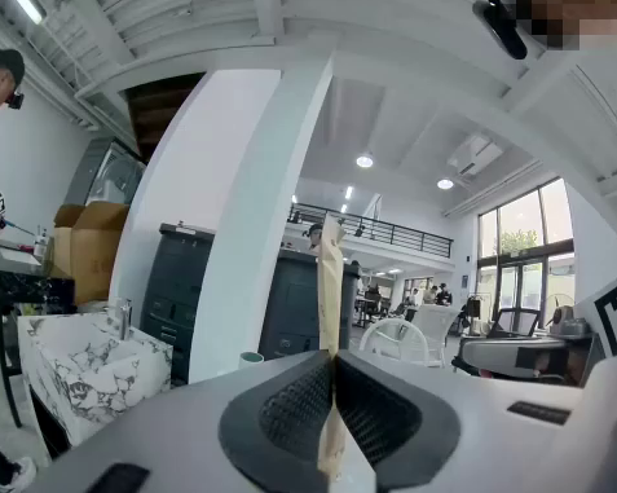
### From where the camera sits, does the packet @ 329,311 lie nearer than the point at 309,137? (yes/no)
Yes

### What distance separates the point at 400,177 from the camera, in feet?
Around 20.9 ft

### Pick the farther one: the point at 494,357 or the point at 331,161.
The point at 331,161

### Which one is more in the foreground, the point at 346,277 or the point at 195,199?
The point at 346,277

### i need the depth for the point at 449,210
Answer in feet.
Around 19.8 ft

